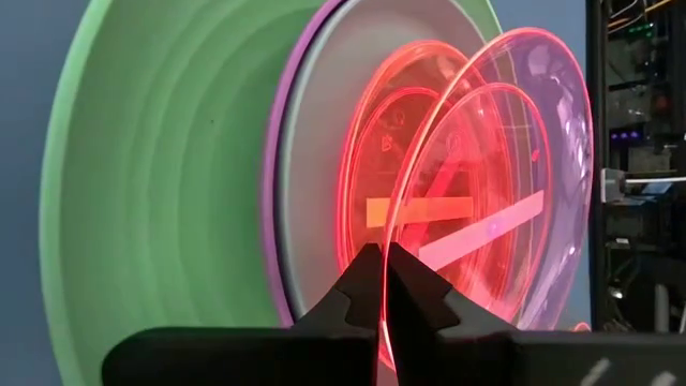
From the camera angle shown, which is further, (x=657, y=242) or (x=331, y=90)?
(x=657, y=242)

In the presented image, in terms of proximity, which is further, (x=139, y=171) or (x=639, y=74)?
(x=639, y=74)

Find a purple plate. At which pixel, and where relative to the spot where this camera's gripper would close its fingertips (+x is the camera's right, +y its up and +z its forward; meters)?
[281,193], offset (-0.029, 0.020, -0.006)

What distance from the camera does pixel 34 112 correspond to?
8.7 centimetres

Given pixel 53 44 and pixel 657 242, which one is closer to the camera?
pixel 53 44

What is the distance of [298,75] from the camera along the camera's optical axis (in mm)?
106

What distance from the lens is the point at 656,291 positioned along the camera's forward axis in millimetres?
742

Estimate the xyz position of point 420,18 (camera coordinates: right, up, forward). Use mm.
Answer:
(34, 80, 156)

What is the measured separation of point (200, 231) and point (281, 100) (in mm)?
50

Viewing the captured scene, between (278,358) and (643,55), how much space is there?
11.263ft

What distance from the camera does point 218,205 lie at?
11.7 cm

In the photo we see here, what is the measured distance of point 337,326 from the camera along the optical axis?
0.06m

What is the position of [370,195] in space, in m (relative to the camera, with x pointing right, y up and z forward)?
(0.010, 0.000, 0.139)

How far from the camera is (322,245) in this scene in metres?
0.12

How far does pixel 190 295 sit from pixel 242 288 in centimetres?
1.8

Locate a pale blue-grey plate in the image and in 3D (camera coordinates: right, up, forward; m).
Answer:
[323,140], at (-0.008, 0.020, 0.125)

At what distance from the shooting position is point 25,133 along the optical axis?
8.5 centimetres

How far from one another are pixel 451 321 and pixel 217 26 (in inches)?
4.50

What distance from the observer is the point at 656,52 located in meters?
2.44

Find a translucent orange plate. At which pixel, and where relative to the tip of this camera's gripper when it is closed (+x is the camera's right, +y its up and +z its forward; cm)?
[364, 161], offset (-0.3, 3.3, 2.7)
